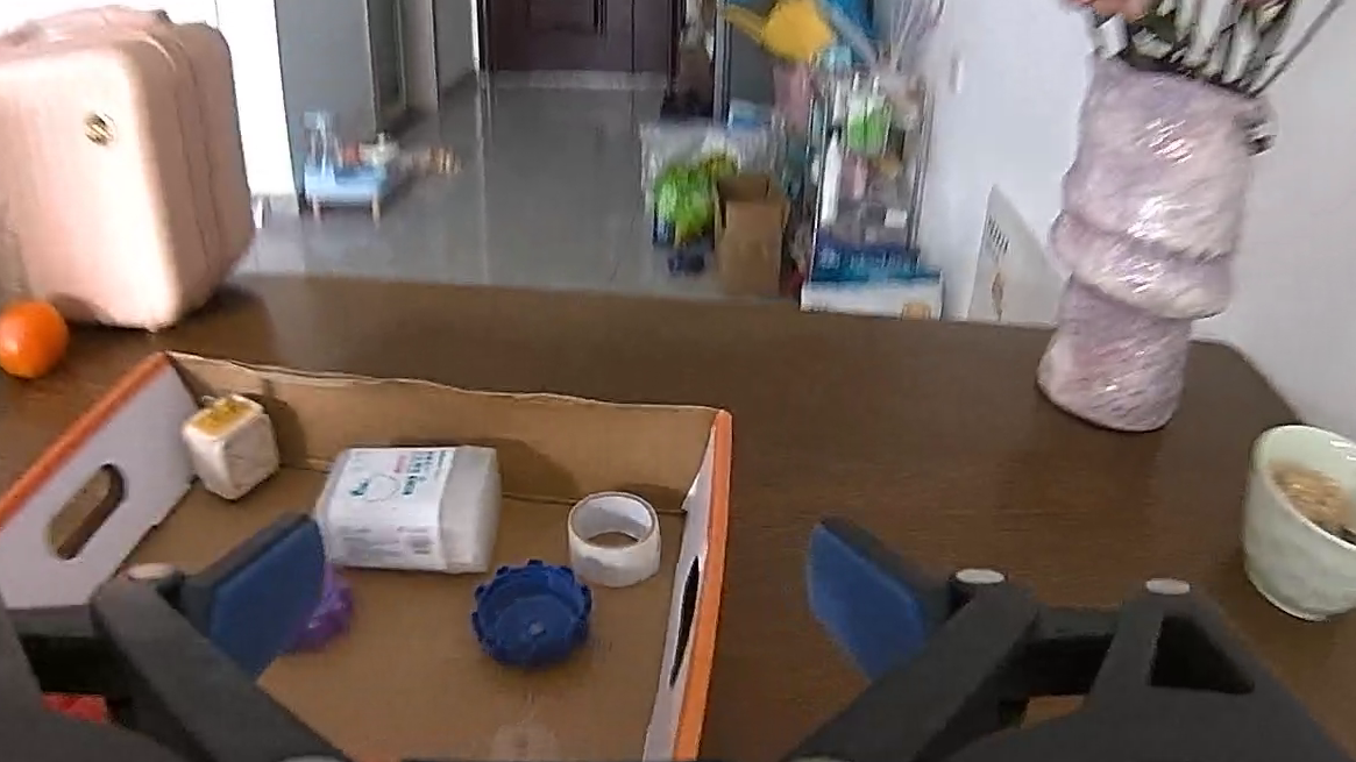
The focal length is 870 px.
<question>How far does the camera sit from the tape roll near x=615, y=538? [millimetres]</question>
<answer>That's 425 millimetres.</answer>
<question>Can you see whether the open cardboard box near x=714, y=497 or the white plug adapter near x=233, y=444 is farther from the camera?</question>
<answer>The white plug adapter, by depth.</answer>
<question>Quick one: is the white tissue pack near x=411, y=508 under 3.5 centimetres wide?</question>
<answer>no</answer>
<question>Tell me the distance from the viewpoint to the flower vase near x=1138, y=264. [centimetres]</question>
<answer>44.6 centimetres or so.</answer>
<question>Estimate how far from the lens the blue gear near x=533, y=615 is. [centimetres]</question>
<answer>It's 36.4 centimetres away.</answer>
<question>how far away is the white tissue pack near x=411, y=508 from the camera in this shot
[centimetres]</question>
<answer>It's about 39.4 centimetres away.</answer>
